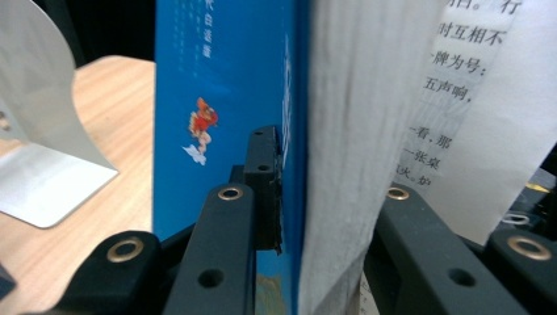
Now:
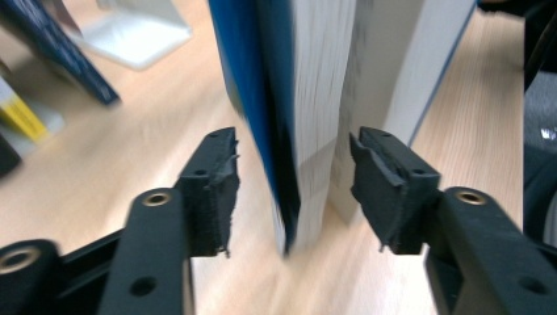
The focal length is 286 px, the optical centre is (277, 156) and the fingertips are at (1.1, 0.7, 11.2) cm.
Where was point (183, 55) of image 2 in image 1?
[105, 200]
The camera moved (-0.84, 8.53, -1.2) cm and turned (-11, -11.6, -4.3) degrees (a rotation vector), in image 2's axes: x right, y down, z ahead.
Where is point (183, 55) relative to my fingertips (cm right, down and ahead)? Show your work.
In image 1: (105, 200)
Lens distortion: small
Without the rotation = (105, 200) rotated by (11, 11.6, 4.3) degrees = (177, 133)
Parallax in y = 133 - 55 = 78 px
Pixels from centre = 133 - 156 = -23 px
Depth = (focal length * move down - pixels from centre * move ahead) / parallax = (286 * 8.53 - (-23) * (-1.2)) / 78 = (2439.58 - 27.6) / 78 = 2411.98 / 78 = 30.9 cm
Right of the camera = (x - centre x) * depth / focal length = (183 - 277) * 30.9 / 286 = -10.2 cm
Down from the camera = (y - centre y) * depth / focal length = (55 - 156) * 30.9 / 286 = -10.9 cm
Offset = (right, down, depth) - fingertips = (-10.2, -10.9, 30.9) - (1.1, 0.7, 11.2) = (-11.3, -11.6, 19.7) cm
Between the fingers? no
